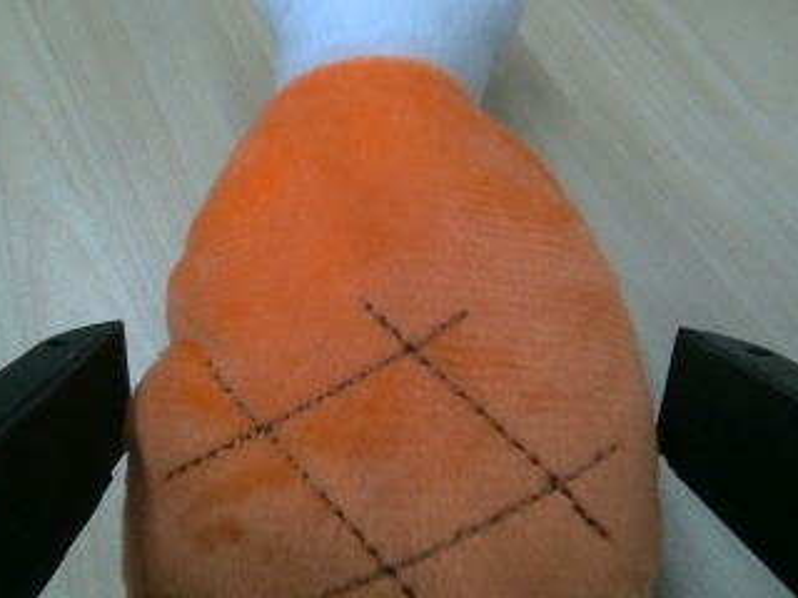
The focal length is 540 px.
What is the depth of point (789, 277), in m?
0.112
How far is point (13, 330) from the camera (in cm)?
12.6
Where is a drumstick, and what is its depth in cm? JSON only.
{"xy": [397, 347], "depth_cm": 6.7}
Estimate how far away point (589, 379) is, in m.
0.069
